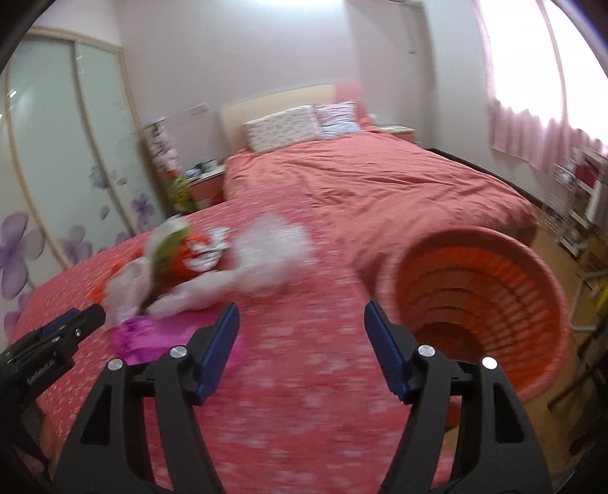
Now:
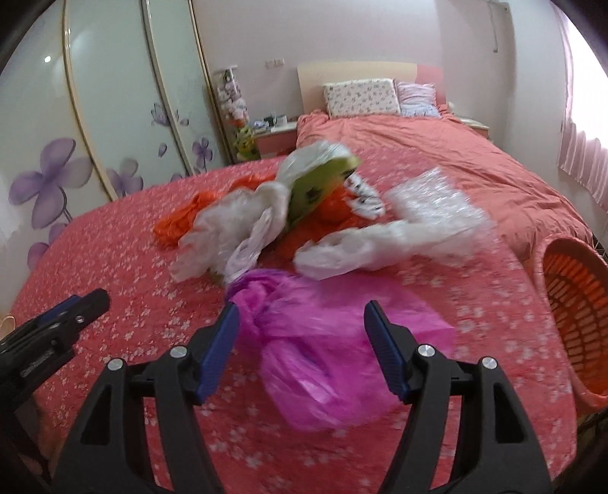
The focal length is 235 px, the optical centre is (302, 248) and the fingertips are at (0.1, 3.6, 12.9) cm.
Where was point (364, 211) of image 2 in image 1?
[199, 266]
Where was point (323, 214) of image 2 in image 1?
[175, 273]
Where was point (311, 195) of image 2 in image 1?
[162, 262]
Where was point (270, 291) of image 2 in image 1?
[131, 331]
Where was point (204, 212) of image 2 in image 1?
[108, 283]
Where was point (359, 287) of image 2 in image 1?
[191, 322]
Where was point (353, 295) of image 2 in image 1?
[186, 327]
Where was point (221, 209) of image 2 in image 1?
[116, 279]
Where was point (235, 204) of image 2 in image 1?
[124, 274]
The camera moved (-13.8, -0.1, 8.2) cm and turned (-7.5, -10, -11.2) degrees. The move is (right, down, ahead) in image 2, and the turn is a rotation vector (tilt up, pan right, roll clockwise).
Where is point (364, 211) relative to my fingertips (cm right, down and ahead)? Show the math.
Same point in image 1: (199, 266)
Lens distortion: too large to triangulate
Depth ≈ 21.2 cm
Right of the camera ≈ 5.8 cm
Down from the camera ≈ -3.5 cm
Offset = (right, down, depth) - fingertips = (5.8, -3.5, 21.2) - (0.1, 3.6, 12.9) = (5.7, -7.1, 8.3) cm
Between the fingers? no
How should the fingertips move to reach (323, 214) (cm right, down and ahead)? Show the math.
Same point in image 1: (175, 273)
Lens distortion: too large to triangulate
Depth ≈ 21.9 cm
Right of the camera = (x - centre x) · depth / focal length = (323 - 302) · 21.9 / 235 = 2.0 cm
Down from the camera = (y - centre y) · depth / focal length = (214 - 248) · 21.9 / 235 = -3.2 cm
Offset = (right, down, depth) - fingertips = (2.0, -3.2, 21.9) - (0.1, 3.6, 12.9) = (1.9, -6.8, 9.0) cm
Between the fingers? no
